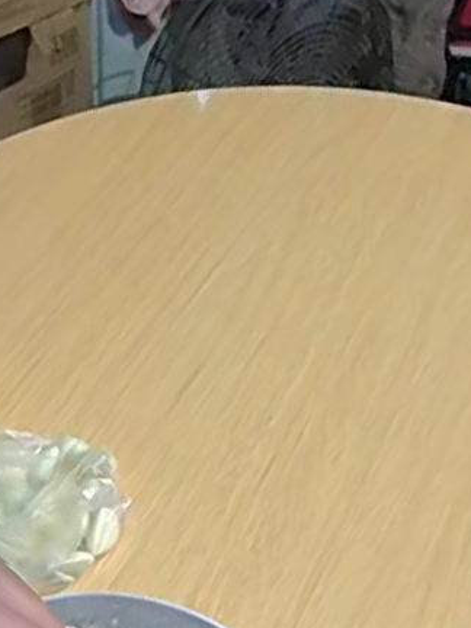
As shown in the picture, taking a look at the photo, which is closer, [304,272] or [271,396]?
[271,396]

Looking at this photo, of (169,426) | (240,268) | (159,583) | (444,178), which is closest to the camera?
(159,583)

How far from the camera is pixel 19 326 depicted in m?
0.650

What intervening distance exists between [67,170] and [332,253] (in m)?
0.269

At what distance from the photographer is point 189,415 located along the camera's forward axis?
1.939 ft

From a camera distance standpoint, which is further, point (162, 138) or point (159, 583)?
point (162, 138)

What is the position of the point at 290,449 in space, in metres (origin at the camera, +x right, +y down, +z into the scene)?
(0.037, 0.094, 0.574)

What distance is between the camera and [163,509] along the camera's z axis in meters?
0.531

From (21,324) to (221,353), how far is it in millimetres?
162

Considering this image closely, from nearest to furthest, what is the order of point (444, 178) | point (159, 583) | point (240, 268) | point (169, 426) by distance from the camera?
point (159, 583), point (169, 426), point (240, 268), point (444, 178)

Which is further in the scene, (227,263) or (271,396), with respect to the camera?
(227,263)

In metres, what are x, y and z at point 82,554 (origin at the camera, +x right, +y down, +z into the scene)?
(-0.092, 0.145, 0.480)

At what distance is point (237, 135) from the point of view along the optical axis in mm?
862

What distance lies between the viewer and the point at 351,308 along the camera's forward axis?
0.685 meters

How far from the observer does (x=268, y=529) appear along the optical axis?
0.524 meters

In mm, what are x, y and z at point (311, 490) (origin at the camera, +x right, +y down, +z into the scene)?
(50, 117, 550)

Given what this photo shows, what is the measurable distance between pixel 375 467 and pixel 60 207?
380 millimetres

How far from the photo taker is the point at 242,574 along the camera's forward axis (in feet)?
1.638

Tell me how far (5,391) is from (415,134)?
0.492 metres

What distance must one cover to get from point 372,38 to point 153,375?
1.065m

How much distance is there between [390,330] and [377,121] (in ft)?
0.987

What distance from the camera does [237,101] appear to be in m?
0.906

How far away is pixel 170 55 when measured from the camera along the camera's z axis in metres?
1.303
